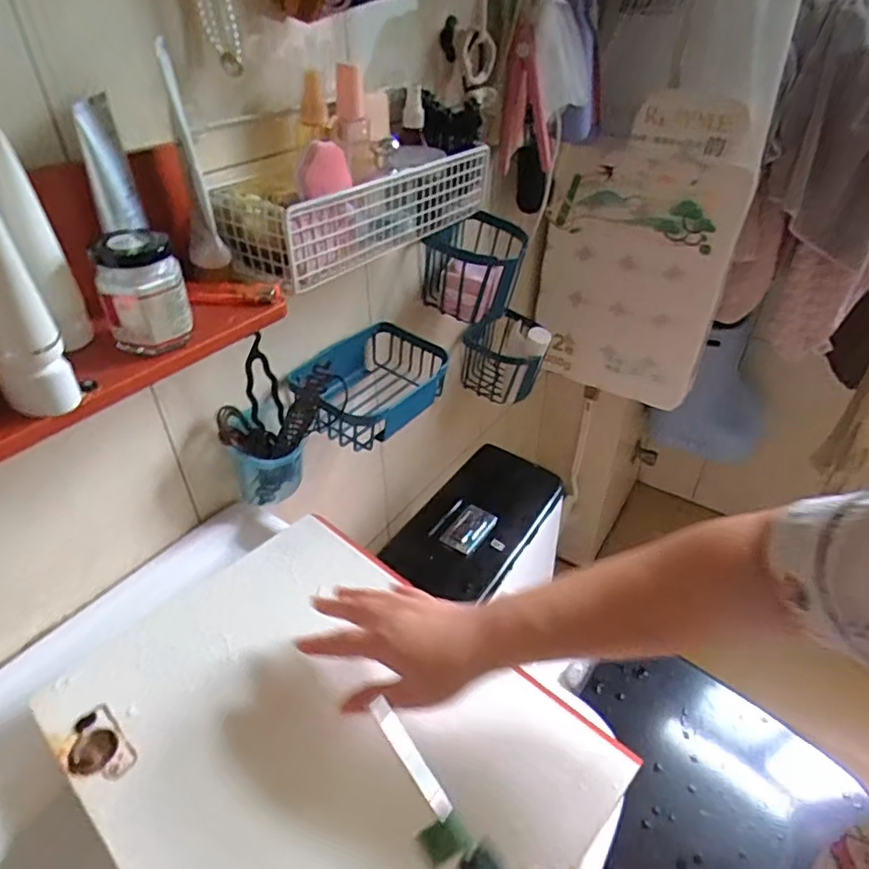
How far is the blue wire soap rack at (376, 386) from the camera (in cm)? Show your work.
Edges: (312, 429), (447, 353)
Real size ≈ 18.5 cm
Size in pixels = √((447 - 312)² + (429 - 353)²) = 155 px
Focal length ≈ 590 px
Depth = focal length × real size / size in pixels = 590 × 18.5 / 155 = 70.4 cm
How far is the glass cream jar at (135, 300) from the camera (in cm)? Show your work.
Edges: (125, 230), (158, 354)
Real size ≈ 8.5 cm
Size in pixels = √((158 - 125)² + (354 - 230)²) = 128 px
Depth = focal length × real size / size in pixels = 590 × 8.5 / 128 = 39.2 cm
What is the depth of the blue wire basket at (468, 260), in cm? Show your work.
Edges: (475, 213), (474, 323)
Real size ≈ 15.2 cm
Size in pixels = √((475 - 474)² + (323 - 213)²) = 110 px
Depth = focal length × real size / size in pixels = 590 × 15.2 / 110 = 81.5 cm
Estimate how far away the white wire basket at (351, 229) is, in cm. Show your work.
Edges: (219, 235), (487, 190)
Real size ≈ 26.8 cm
Size in pixels = √((487 - 219)² + (235 - 190)²) = 272 px
Depth = focal length × real size / size in pixels = 590 × 26.8 / 272 = 58.1 cm
